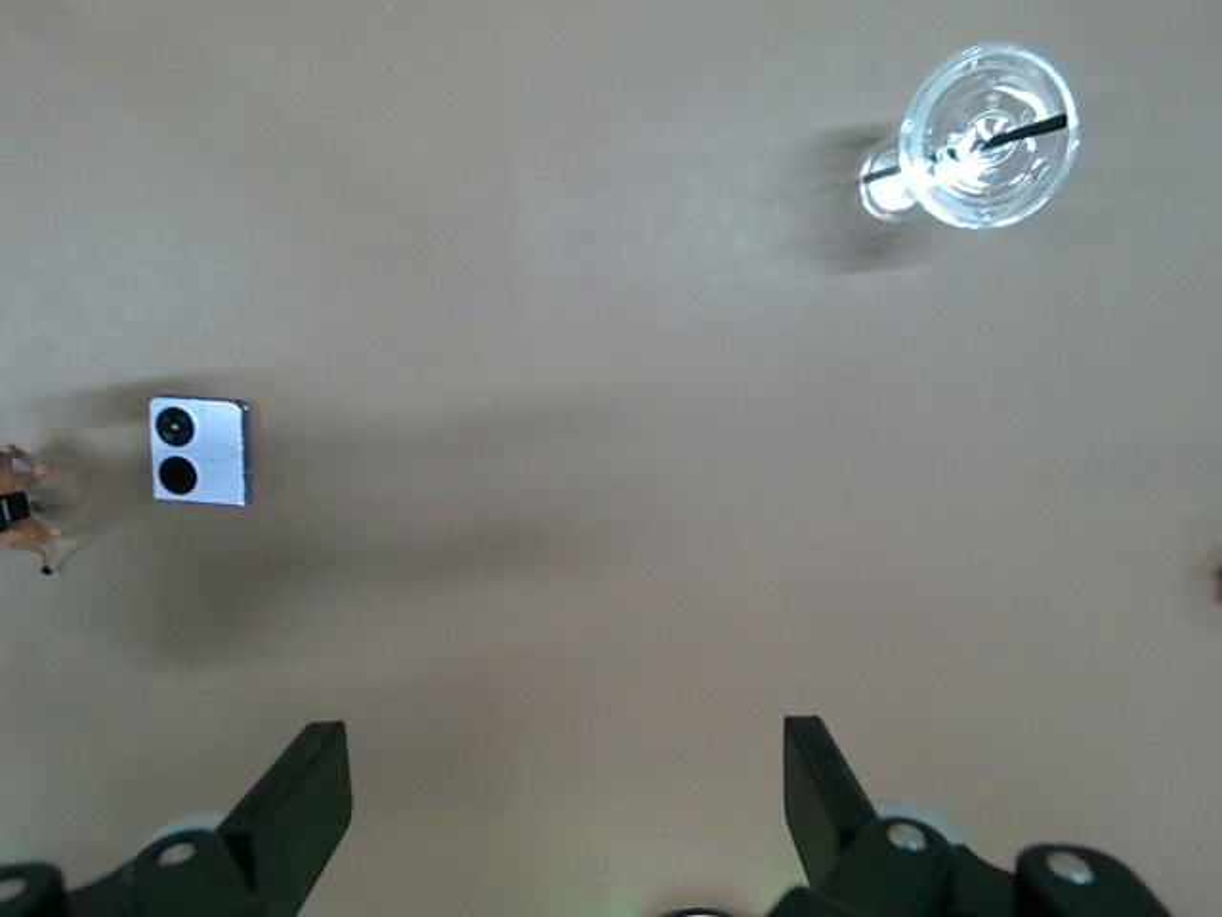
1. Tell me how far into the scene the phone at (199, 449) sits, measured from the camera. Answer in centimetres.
58.2
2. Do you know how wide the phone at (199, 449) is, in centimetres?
8.0
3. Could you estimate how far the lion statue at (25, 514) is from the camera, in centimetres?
59.1
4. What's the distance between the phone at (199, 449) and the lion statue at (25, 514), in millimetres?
156
